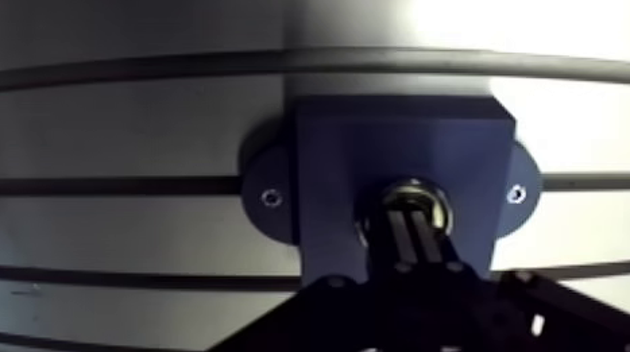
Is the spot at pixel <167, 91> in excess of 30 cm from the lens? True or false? False.
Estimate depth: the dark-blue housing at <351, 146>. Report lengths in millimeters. 171 mm.
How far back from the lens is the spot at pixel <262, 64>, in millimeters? 188 mm.
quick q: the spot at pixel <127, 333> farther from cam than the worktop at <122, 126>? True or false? True.
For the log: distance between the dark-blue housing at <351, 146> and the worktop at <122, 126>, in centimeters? 9.1 cm.
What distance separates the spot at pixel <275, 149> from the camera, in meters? 0.189 m.
